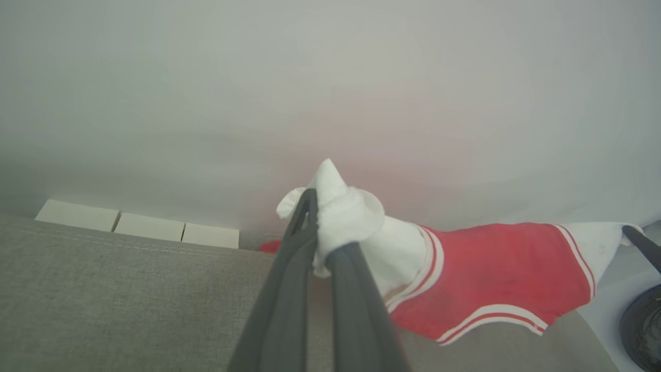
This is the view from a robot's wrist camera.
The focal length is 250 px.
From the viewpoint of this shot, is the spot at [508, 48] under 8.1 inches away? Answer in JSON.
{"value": false}
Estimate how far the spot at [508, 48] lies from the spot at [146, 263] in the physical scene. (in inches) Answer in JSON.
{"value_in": 15.3}
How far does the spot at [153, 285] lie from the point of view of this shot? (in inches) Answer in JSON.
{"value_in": 7.0}
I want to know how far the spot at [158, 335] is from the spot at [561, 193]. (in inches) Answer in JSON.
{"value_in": 24.3}
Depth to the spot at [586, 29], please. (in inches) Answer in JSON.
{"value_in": 9.8}
